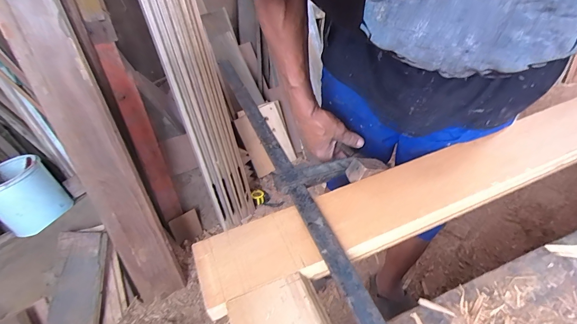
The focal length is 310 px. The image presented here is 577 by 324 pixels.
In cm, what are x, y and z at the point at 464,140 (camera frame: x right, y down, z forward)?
(29.0, -3.6, 50.9)

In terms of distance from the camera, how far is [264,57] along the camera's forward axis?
1.48 m

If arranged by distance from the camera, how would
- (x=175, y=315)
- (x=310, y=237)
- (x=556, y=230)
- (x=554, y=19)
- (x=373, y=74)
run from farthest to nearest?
1. (x=556, y=230)
2. (x=175, y=315)
3. (x=373, y=74)
4. (x=310, y=237)
5. (x=554, y=19)

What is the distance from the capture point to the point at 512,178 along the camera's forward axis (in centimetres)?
46.4

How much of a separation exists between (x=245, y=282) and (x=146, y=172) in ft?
2.65

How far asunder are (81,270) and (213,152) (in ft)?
1.69

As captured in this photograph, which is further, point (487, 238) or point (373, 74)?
point (487, 238)

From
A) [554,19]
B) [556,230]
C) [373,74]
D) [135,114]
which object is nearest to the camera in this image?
[554,19]

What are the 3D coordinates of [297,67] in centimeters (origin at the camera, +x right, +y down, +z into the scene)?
(1.4, -14.5, 47.5)

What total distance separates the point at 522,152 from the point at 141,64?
1340 mm

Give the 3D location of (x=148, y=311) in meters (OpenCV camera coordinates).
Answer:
(-0.421, 0.449, 0.930)

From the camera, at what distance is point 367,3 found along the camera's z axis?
27.0cm

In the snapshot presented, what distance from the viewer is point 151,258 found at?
90.6 cm

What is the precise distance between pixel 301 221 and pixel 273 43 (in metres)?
0.26

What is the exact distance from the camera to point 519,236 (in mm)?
1092

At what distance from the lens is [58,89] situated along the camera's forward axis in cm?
77.4

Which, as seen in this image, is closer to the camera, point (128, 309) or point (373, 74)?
point (373, 74)

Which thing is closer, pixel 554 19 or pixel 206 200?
pixel 554 19

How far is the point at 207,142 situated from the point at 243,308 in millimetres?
733

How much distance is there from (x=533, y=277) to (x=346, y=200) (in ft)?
0.84

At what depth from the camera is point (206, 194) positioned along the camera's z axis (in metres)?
1.22

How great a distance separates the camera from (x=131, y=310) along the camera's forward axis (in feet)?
3.08

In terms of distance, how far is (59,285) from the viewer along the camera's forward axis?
2.923 feet
